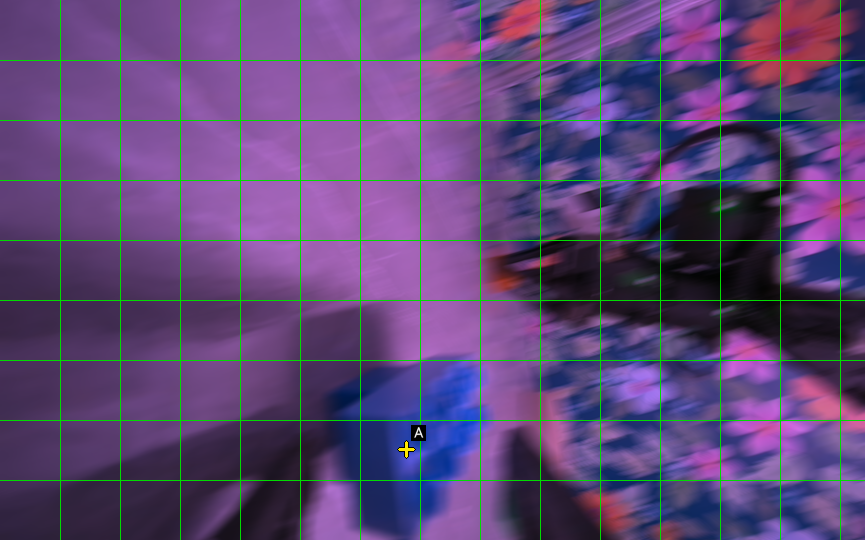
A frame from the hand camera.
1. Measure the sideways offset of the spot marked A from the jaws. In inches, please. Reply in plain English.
The lateral move that lines the hand up with the spot marked A is 0.1 inches left.
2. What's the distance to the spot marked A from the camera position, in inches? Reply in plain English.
Relative to the camera, the spot marked A sits at a depth of 3.1 inches.
